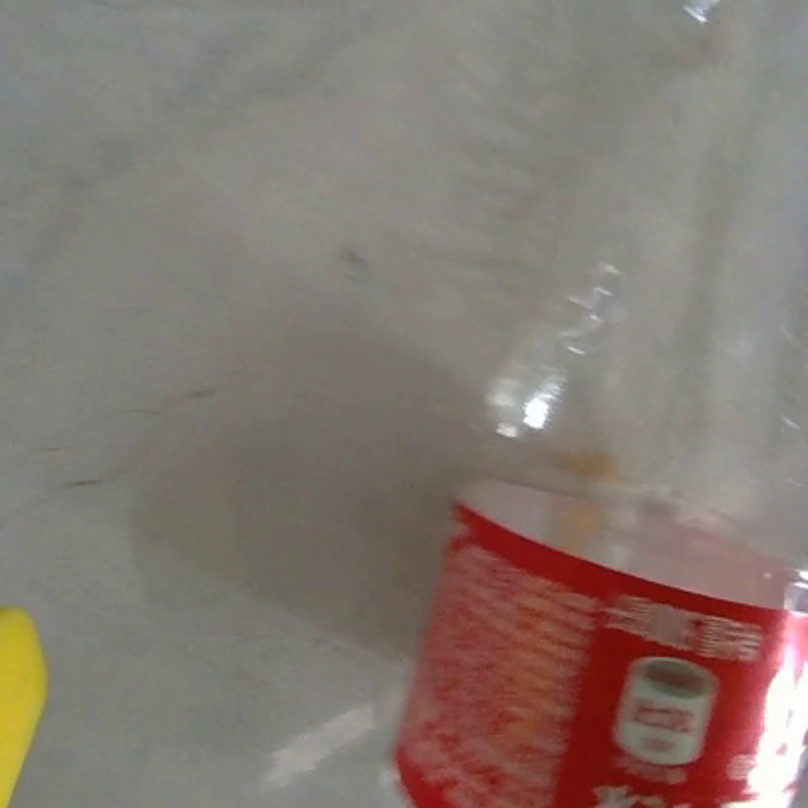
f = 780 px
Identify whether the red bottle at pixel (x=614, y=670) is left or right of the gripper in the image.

The red bottle at pixel (x=614, y=670)? right.

